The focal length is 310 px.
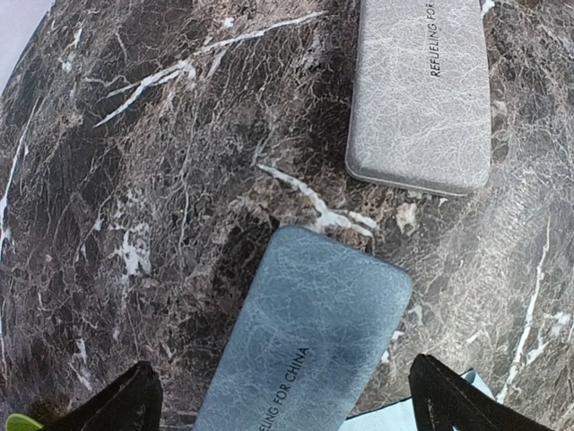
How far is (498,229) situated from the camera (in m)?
0.143

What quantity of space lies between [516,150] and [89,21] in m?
0.331

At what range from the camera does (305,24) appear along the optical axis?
0.162 meters

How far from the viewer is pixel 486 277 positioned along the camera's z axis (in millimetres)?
143

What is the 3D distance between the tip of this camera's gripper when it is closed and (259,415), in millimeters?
53

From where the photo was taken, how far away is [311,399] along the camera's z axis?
0.122 meters

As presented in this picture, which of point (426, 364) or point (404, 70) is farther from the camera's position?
point (404, 70)

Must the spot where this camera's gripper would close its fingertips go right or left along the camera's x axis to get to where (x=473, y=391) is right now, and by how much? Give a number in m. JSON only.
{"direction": "right", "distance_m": 0.050}

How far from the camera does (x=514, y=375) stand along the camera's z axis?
13.6 cm

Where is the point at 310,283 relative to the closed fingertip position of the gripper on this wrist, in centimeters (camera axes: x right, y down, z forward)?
(1.0, -2.7, 3.1)

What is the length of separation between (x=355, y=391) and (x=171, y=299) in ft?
0.371

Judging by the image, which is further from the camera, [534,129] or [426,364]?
[534,129]

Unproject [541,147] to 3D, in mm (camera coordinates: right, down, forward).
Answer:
(161, -42, 139)

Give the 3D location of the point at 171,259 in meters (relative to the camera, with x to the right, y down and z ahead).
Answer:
(-0.062, 0.025, 0.170)

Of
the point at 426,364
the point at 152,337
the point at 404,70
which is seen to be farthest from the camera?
the point at 152,337

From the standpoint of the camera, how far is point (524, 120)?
14.1cm

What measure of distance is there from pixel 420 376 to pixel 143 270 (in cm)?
15.7

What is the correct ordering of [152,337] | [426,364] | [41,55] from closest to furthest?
[426,364] < [152,337] < [41,55]

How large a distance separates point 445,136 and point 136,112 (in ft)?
0.582

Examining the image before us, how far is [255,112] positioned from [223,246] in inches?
2.99

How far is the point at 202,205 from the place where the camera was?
16.8 centimetres

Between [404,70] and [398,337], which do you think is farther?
[398,337]

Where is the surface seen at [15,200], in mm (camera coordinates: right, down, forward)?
(-225, -14, 195)

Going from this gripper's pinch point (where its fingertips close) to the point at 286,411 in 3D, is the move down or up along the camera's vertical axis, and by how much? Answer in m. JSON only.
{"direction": "down", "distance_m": 0.036}

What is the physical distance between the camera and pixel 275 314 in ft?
0.410

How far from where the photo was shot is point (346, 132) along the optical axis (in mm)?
157

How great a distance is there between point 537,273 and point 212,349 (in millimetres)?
201
